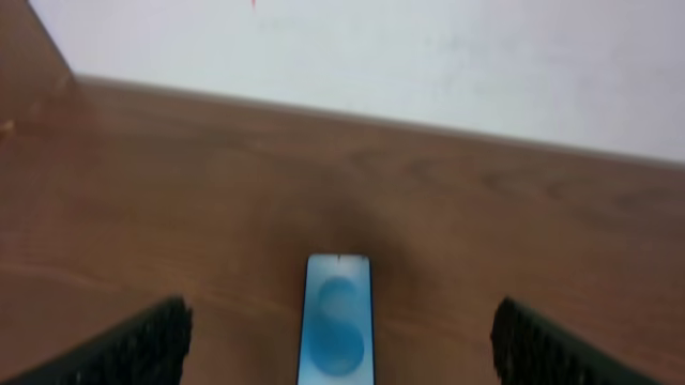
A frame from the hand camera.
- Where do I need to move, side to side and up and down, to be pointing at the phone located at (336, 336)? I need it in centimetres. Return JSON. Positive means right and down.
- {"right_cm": -1, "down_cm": 21}
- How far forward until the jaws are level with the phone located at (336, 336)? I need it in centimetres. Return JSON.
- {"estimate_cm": 18}
